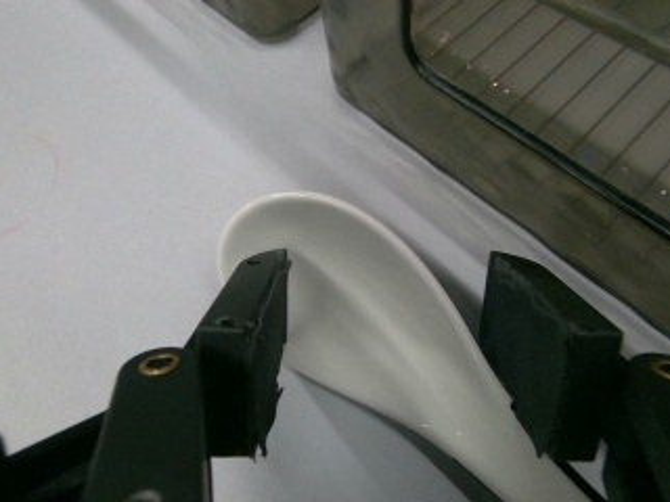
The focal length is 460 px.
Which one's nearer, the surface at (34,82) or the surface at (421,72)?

the surface at (421,72)

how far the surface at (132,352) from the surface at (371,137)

about 3.5 inches

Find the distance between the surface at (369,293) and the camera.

about 3.6 inches

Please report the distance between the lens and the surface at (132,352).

about 4.6 inches

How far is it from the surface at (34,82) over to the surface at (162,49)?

about 1.9 inches

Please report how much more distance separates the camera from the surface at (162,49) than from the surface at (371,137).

about 1.0 inches

